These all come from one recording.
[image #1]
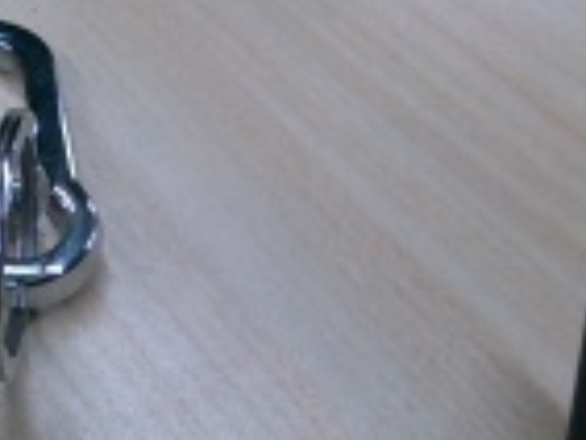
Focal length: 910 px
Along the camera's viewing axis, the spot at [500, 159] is 13 cm out.
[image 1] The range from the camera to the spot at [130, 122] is 13 cm.
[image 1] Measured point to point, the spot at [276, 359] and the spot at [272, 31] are 6 cm apart.
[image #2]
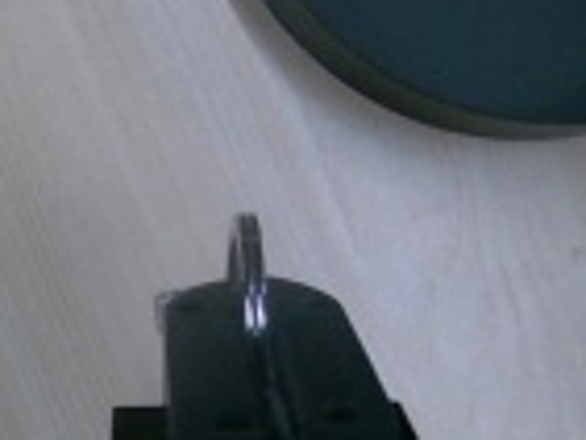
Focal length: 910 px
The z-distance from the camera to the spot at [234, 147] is 22 cm.
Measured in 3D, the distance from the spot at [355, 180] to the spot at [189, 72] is 5 cm.
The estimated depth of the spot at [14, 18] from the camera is 22 cm.
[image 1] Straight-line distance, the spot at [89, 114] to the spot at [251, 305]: 4 cm.
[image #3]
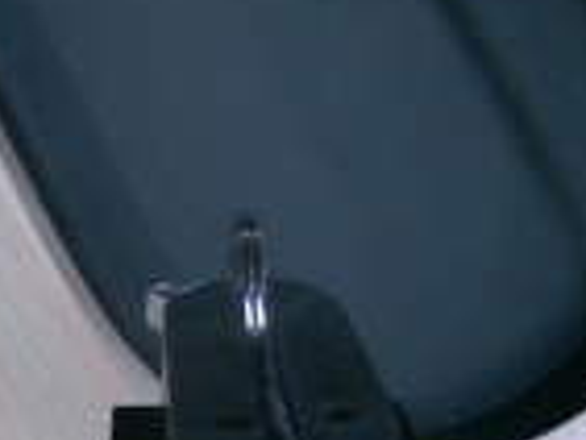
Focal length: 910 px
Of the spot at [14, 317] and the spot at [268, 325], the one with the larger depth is the spot at [14, 317].
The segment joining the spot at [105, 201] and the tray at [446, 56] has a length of 9 cm.
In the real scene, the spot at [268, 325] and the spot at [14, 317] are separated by 13 cm, point to point.
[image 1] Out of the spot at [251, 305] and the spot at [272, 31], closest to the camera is the spot at [251, 305].
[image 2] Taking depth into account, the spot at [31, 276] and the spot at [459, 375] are 11 cm apart.
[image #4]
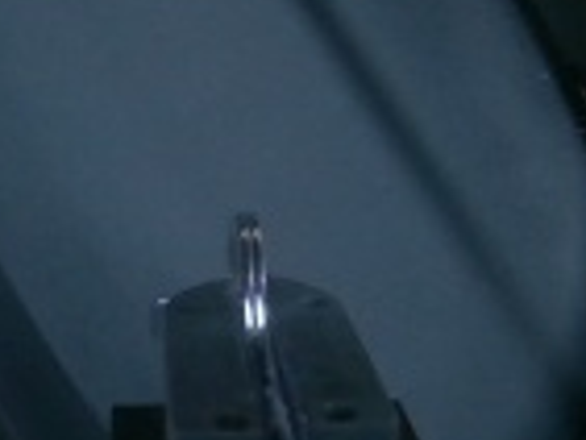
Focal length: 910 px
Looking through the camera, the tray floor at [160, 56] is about 20 cm away.
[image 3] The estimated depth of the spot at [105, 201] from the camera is 22 cm.
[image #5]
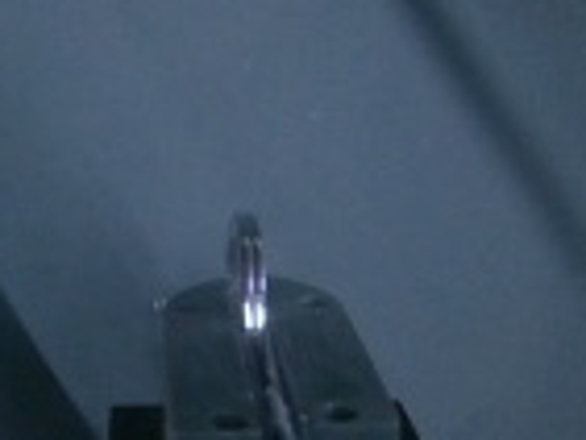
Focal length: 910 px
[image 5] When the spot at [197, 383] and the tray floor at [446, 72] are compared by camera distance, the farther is the tray floor at [446, 72].
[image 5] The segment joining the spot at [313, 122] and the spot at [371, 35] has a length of 2 cm.
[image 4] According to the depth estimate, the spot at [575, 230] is 22 cm from the camera.
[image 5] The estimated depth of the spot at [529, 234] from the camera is 17 cm.
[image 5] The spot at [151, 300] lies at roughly 16 cm from the camera.
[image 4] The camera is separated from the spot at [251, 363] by 9 cm.
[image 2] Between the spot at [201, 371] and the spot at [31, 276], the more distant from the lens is the spot at [31, 276].
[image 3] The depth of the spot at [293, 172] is 23 cm.
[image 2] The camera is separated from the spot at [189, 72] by 22 cm.
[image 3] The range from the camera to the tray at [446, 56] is 24 cm.
